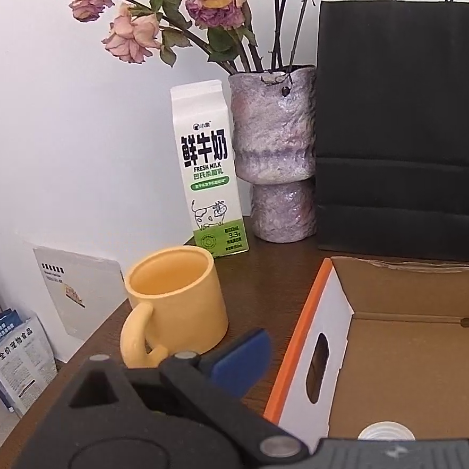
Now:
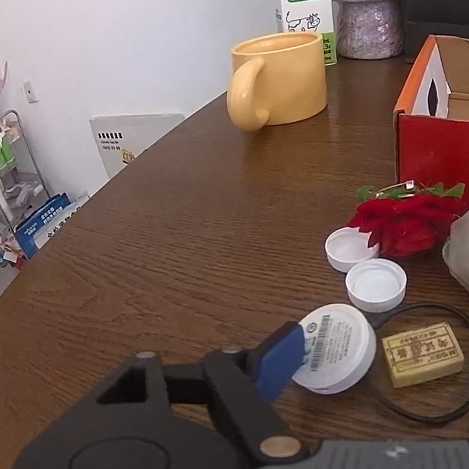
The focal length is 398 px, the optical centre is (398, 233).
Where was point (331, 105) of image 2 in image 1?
[232, 331]
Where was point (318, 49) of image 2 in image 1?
[210, 278]
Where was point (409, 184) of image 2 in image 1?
out of view
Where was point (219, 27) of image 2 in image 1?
[143, 182]
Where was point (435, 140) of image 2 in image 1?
out of view
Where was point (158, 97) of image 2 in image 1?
[93, 242]
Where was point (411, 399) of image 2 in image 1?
out of view
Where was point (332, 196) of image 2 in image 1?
out of view
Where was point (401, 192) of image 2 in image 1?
out of view
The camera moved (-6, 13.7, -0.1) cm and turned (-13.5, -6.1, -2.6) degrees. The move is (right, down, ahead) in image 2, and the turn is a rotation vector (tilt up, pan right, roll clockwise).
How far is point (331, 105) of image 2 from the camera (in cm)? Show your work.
Same point in image 1: (232, 331)
Lens distortion: too large to triangulate
Depth by eye ≈ 40.4 cm
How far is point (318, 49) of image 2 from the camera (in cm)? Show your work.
Same point in image 1: (210, 278)
Lens distortion: too large to triangulate
Depth by eye ≈ 35.2 cm
